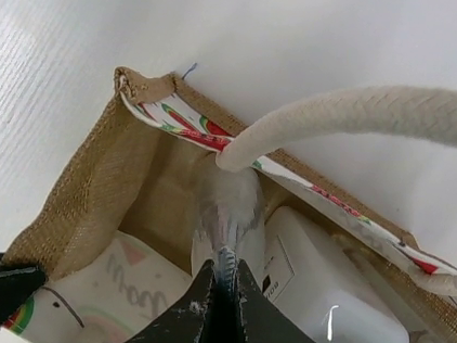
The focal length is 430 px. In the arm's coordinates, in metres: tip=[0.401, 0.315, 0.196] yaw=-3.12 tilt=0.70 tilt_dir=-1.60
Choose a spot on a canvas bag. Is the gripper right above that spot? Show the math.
Canvas bag: pixel (129, 179)
Spot straight below the gripper: (218, 194)
Offset right in the picture: about -0.051 m
Offset up in the picture: about 0.020 m
Picture right, in the arm's axes = (cos(yaw), sin(yaw)) = (cos(-3.12), sin(-3.12)) = (-1.000, -0.022)
Picture up, in the arm's axes = (-sin(yaw), cos(yaw)) = (0.022, -1.000)
Move = offset right * picture right + offset up * picture up = -0.051 * (-1.000, -0.022) + 0.020 * (0.022, -1.000) = (0.051, -0.019) m
Target = tip + move = (0.401, 0.315) + (0.051, -0.019) = (0.452, 0.296) m
Length of the move = sqrt(0.051^2 + (-0.019)^2) = 0.054 m
Lined up (within 0.02 m)? 0.054 >= 0.02, so no
